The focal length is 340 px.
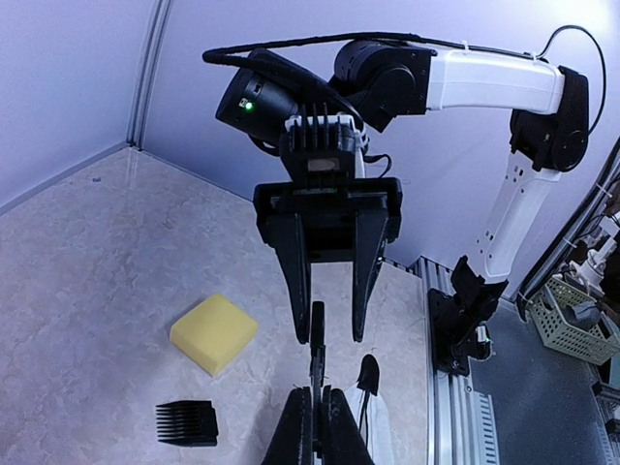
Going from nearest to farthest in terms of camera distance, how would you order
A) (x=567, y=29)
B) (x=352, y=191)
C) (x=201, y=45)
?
(x=352, y=191) → (x=567, y=29) → (x=201, y=45)

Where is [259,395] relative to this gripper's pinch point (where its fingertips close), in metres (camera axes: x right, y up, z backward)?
(-0.060, -0.133, -0.261)

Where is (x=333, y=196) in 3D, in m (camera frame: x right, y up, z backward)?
(0.015, 0.024, -0.221)

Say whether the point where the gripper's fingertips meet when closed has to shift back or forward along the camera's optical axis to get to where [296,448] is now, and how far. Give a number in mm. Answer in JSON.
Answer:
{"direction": "back", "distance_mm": 31}

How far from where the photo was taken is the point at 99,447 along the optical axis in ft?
0.77

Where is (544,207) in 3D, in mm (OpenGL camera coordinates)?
(513, 56, -630)

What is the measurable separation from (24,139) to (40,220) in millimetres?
142

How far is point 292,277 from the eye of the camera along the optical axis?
20.4 centimetres

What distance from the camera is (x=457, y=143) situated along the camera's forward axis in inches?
24.26

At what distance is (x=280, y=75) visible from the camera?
0.23 m

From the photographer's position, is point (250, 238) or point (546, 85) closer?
point (546, 85)

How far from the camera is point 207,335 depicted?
14.23 inches

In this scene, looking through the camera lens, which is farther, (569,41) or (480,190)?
(480,190)

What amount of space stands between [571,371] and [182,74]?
3.623 ft

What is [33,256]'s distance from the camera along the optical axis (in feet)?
1.19

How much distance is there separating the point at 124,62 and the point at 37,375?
59.8cm

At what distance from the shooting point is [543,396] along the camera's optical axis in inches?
19.43

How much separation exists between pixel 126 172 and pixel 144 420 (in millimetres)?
485

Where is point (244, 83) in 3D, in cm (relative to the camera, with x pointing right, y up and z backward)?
(-4.8, 10.8, -22.9)

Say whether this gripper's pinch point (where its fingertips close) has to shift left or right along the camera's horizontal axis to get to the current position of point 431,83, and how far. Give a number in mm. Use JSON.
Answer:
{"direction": "right", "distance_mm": 97}

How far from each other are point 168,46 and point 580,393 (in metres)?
1.19

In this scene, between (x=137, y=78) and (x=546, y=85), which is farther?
(x=137, y=78)

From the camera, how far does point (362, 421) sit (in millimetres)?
271

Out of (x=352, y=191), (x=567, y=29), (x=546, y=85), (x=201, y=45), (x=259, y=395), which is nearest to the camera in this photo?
(x=352, y=191)

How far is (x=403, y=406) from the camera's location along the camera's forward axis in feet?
1.33

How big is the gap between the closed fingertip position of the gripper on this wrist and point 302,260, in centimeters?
11.7

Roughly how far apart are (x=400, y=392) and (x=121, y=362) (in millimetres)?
356
